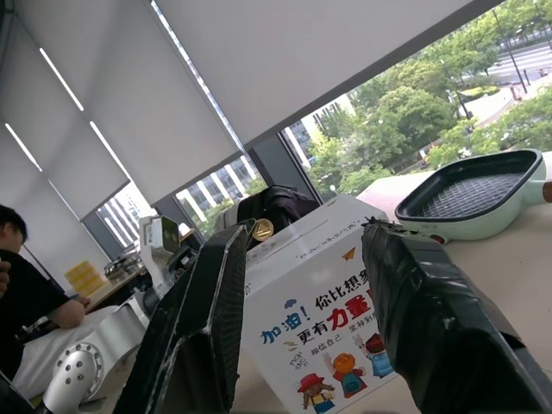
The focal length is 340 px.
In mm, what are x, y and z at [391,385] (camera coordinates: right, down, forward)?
(99, 138, 270)

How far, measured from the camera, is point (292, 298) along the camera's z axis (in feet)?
0.904

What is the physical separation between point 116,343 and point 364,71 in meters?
0.670

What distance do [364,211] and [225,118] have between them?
867 mm

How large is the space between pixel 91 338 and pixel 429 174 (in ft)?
1.817

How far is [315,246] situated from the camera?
0.287 meters

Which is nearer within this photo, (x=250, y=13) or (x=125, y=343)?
(x=125, y=343)

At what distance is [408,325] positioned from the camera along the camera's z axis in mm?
66

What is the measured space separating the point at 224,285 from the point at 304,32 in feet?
2.676

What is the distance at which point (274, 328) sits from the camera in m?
0.279

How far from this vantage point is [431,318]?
0.199 ft

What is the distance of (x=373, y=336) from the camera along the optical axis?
279 mm

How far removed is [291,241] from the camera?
336 millimetres

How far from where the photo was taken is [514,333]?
0.058 metres

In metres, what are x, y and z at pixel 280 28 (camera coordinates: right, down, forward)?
(0.034, -0.427, 0.804)

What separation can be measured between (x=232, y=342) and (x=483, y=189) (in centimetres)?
48.8

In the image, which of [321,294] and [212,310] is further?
[321,294]

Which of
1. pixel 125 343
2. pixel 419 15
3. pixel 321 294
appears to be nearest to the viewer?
pixel 321 294

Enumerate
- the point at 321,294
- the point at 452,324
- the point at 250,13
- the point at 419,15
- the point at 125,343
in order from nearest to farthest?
the point at 452,324
the point at 321,294
the point at 125,343
the point at 419,15
the point at 250,13

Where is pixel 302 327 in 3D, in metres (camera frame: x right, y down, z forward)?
(0.029, 0.096, 0.281)

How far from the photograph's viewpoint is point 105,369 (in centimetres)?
35.2

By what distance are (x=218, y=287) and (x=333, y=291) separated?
22.1 centimetres

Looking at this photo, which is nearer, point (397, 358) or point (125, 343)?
point (397, 358)
